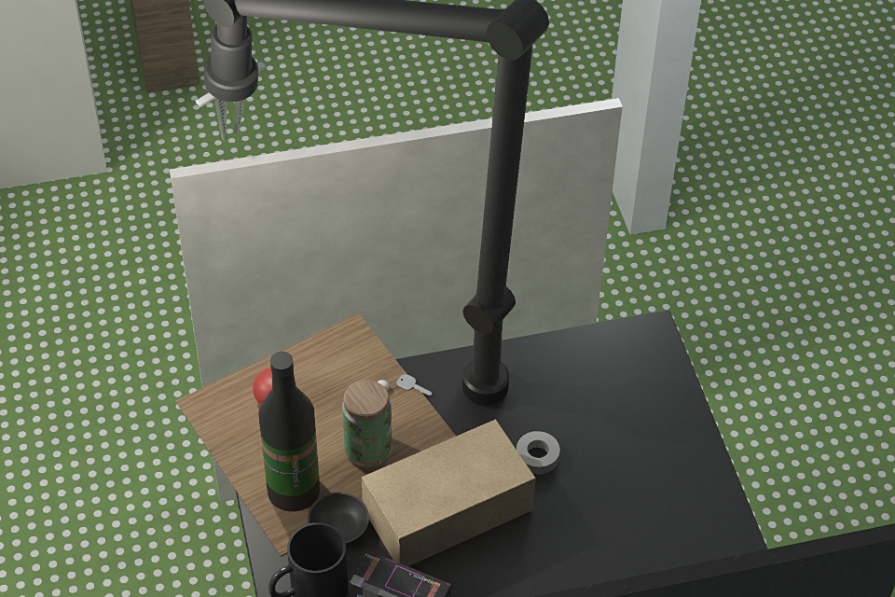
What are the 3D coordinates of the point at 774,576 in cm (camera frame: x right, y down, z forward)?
(36.9, 31.5, 203.4)

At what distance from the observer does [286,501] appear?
2.54 metres

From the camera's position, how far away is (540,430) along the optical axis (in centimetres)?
266.3

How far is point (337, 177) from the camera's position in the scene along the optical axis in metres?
2.89

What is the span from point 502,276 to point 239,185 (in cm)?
56.4

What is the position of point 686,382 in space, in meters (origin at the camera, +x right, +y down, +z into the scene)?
(0.362, 0.128, 2.724)

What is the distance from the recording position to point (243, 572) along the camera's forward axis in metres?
3.40

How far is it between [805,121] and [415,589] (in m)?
2.15

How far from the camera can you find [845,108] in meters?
4.23

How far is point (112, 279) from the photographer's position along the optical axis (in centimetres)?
386.1

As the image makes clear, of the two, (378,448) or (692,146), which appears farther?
(692,146)

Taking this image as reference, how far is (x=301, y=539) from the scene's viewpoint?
2.44 metres

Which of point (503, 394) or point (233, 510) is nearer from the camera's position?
point (503, 394)

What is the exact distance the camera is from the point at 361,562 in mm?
2436

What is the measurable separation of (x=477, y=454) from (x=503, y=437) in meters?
0.05

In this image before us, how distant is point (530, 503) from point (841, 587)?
1.882 feet

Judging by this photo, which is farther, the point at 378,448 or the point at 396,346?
the point at 396,346

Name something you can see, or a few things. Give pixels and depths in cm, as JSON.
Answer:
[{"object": "key", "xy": [410, 384], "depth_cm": 270.9}]
